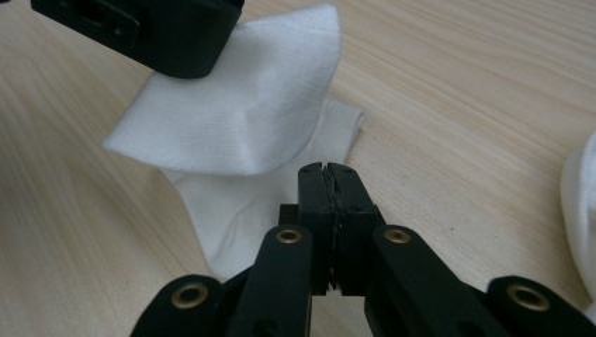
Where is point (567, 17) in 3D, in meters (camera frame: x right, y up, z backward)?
(0.152, 0.085, -0.172)

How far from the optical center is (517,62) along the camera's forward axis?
0.522 ft

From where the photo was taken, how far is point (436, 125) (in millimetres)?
144

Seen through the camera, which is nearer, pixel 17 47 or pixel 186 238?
pixel 186 238

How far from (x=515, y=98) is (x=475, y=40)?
1.70 inches

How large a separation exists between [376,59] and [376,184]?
76mm

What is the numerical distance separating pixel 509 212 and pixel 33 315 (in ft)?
0.629

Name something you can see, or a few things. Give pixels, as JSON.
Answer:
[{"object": "cloth", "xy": [241, 118]}]

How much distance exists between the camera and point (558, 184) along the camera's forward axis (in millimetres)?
126

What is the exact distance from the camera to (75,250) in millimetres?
129

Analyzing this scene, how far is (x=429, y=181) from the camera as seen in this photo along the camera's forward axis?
0.431 ft

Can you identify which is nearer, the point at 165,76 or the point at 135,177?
the point at 165,76

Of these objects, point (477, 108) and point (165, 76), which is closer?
point (165, 76)

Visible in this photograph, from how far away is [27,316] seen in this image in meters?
0.117

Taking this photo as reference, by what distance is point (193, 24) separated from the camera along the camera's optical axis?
0.070m

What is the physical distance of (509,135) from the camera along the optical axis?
0.456 ft

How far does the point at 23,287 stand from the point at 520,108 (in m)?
0.232

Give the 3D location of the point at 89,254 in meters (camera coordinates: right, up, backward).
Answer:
(-0.087, -0.036, -0.127)
